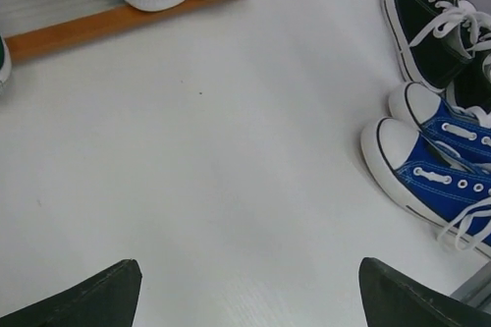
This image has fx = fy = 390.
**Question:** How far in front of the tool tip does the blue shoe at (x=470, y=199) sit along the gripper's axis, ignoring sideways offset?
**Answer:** ~21.7 centimetres

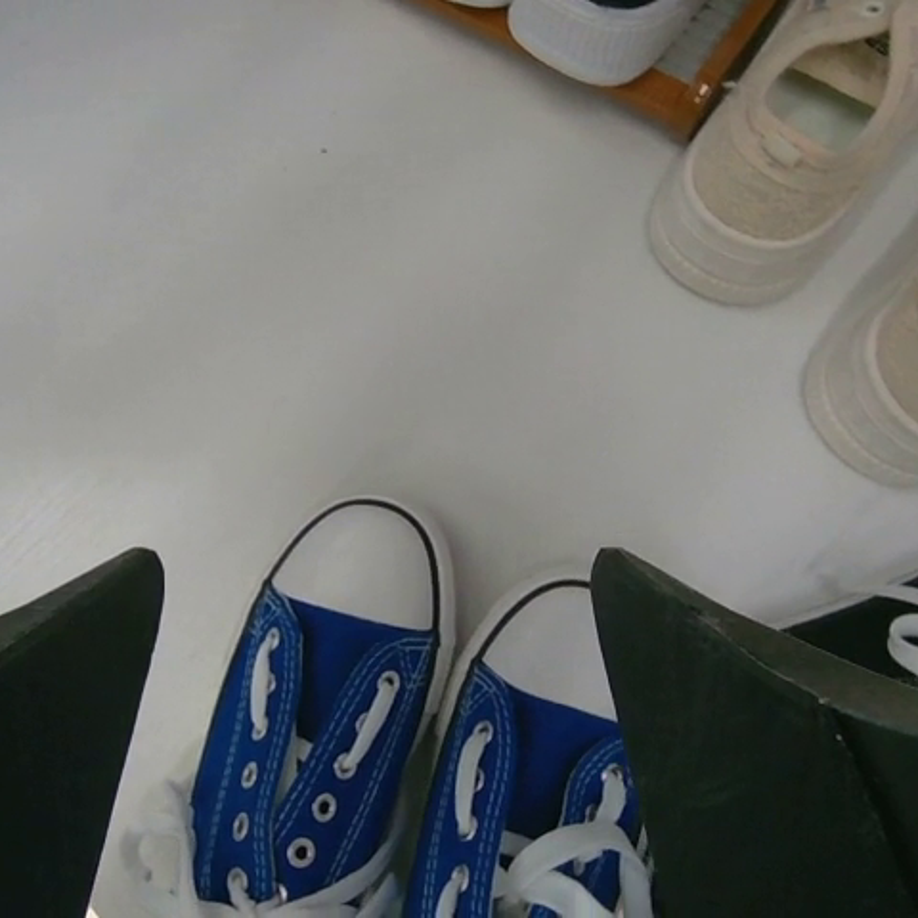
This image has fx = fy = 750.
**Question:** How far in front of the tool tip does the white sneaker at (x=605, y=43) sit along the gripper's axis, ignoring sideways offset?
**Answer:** ~28.2 centimetres

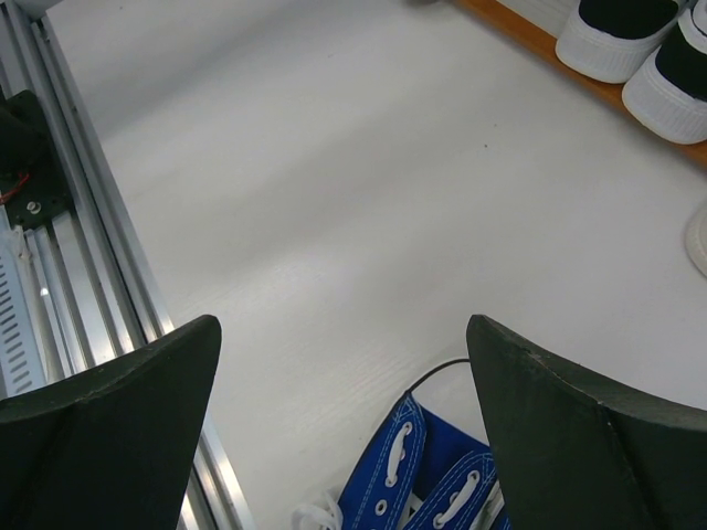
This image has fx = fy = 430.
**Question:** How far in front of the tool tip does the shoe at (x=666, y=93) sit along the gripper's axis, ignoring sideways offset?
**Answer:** ~21.5 centimetres

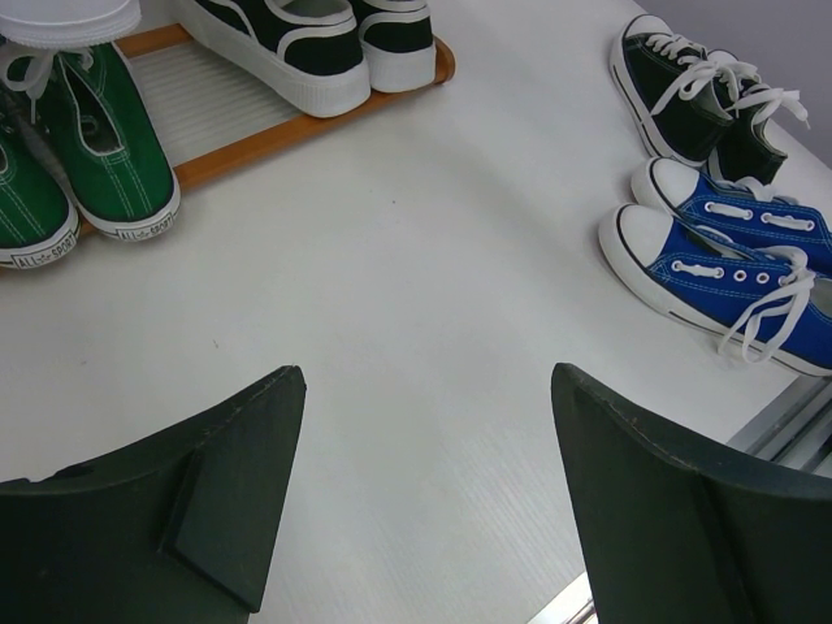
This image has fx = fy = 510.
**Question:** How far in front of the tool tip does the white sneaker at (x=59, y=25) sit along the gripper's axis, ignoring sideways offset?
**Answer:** ~19.3 centimetres

